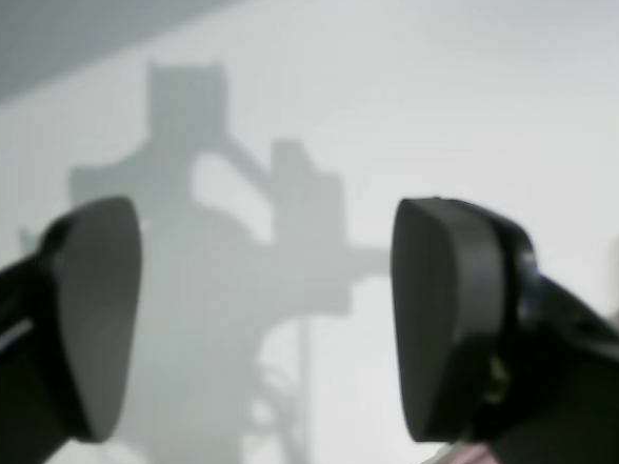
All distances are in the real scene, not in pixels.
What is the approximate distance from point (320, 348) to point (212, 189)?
0.100 meters

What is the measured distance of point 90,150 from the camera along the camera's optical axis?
30.7cm

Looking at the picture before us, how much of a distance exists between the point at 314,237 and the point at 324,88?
0.255 feet

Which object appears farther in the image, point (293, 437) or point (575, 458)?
point (293, 437)

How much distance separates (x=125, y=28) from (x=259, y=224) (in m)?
0.131

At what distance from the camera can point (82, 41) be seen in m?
0.316

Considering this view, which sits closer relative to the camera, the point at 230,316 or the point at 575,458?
the point at 575,458

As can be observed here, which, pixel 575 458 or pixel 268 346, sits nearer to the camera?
pixel 575 458

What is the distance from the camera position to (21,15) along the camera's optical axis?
0.319m

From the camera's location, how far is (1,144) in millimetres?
310

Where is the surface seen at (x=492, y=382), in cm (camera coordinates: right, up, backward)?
(2.7, -2.2, -8.4)

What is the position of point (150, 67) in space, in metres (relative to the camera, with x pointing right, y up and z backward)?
(-0.086, 0.088, -0.312)

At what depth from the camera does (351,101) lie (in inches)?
11.97

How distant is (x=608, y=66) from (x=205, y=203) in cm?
21.0

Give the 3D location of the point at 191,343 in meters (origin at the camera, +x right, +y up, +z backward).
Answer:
(-0.061, -0.058, -0.289)

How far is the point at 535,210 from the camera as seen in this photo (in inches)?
11.28

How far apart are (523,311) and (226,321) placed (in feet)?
0.742

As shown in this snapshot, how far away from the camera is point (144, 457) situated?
282 mm

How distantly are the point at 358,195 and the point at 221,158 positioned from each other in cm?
7.4

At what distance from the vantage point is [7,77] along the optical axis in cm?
31.5

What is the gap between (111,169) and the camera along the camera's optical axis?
305 millimetres
